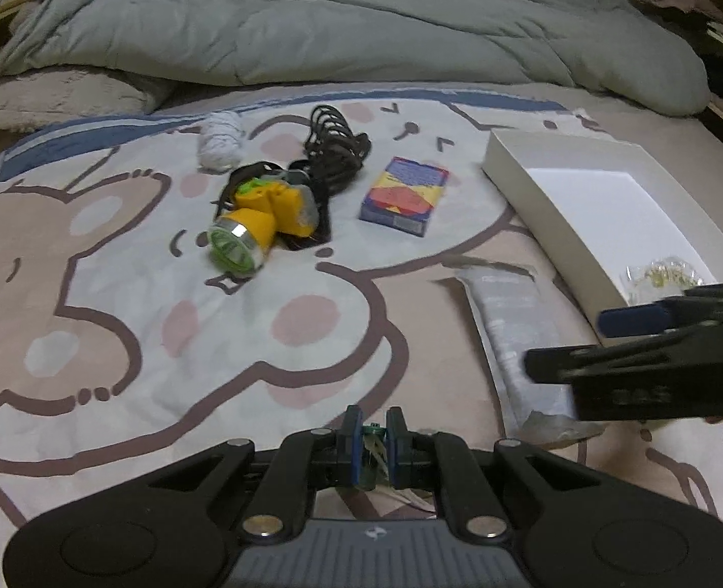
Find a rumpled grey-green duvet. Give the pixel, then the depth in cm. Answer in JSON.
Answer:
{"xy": [350, 23], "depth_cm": 52.4}

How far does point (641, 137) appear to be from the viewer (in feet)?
1.93

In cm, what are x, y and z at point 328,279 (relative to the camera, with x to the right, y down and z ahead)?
(-2.5, -1.1, 28.4)

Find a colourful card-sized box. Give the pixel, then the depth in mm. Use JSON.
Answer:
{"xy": [406, 195], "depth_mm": 331}

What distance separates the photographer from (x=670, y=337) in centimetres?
10.5

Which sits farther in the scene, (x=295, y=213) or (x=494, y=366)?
(x=295, y=213)

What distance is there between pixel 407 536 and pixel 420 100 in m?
0.51

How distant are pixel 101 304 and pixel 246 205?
145 mm

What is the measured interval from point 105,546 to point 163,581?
1.5cm

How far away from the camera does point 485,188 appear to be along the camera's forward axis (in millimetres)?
377

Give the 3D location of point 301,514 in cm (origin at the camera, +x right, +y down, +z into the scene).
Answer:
(-1.2, 4.1, 6.2)

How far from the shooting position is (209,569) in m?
0.04

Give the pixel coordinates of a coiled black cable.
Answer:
[335,144]

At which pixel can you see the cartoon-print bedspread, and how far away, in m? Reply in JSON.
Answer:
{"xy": [122, 312], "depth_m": 0.254}

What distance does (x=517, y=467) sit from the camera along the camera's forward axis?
0.07 meters

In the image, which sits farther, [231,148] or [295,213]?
[231,148]

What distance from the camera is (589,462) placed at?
19.7 centimetres

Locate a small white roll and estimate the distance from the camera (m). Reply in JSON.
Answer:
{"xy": [221, 139], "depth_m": 0.356}

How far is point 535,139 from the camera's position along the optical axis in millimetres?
382

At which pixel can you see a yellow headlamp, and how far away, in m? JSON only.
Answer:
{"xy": [259, 221], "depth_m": 0.279}

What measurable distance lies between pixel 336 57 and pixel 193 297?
0.47 meters

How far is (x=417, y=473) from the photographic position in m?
0.09

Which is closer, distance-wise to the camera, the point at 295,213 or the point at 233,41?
the point at 295,213
